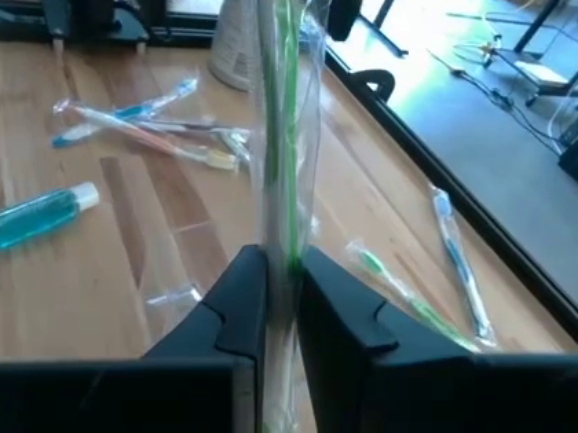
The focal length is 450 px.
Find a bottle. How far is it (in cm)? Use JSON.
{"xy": [37, 215], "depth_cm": 36.7}
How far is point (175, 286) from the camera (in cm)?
37.3
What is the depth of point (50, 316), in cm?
32.6
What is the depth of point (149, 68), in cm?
59.3
